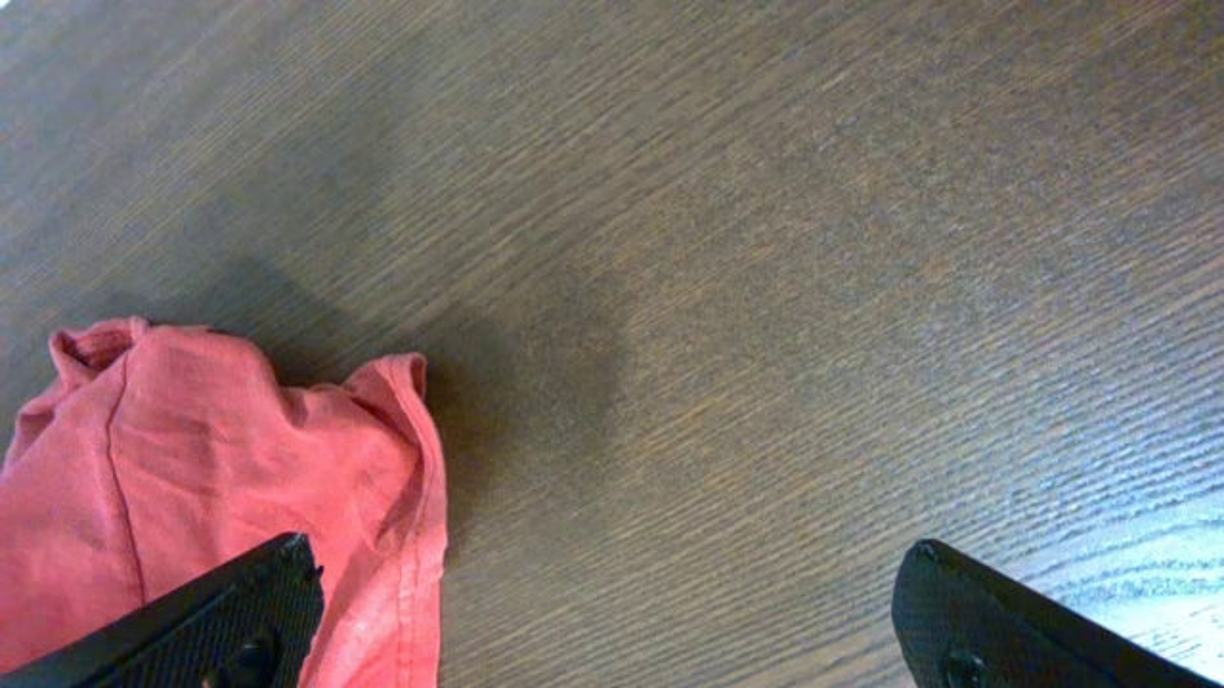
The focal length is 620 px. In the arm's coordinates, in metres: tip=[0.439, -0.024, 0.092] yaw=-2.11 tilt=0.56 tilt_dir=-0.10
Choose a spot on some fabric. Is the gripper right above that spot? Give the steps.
Fabric: at (176, 459)
Going straight down, the gripper lands at: (691, 479)
Offset right in the picture ~ -0.176 m
Offset up in the picture ~ 0.002 m
Picture right, in the arm's axes = (cos(yaw), sin(yaw)) = (cos(-2.11), sin(-2.11)) = (-0.513, -0.858)
Picture up, in the arm's axes = (-sin(yaw), cos(yaw)) = (0.858, -0.513)
Move = offset right * picture right + offset up * picture up = -0.176 * (-0.513, -0.858) + 0.002 * (0.858, -0.513) = (0.092, 0.150) m
Goal = tip + move = (0.439, -0.024) + (0.092, 0.150) = (0.531, 0.126) m
Length of the move = sqrt(0.092**2 + 0.150**2) = 0.176 m
Lined up (within 0.02 m)? 0.176 >= 0.02, so no
